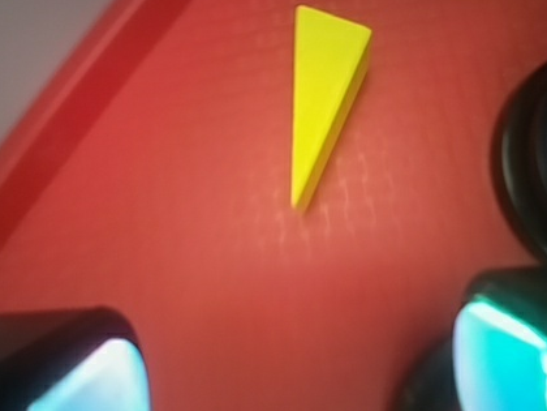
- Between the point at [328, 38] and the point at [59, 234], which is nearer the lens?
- the point at [328, 38]
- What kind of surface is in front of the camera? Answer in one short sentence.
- It is a red surface with a faint texture and a raised edge.
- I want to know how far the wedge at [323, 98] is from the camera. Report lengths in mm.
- 134 mm
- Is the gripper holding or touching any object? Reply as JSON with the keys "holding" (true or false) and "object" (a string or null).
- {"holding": false, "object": null}
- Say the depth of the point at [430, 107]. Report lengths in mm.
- 159 mm
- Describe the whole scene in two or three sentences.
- A yellow wedge-shaped piece lies on a red, faintly textured surface with a raised edge at the upper left. Dark, blurry parts with bright bluish areas show in the lower corners, probably the gripper's fingers. A round black object is partly in view at the right edge.
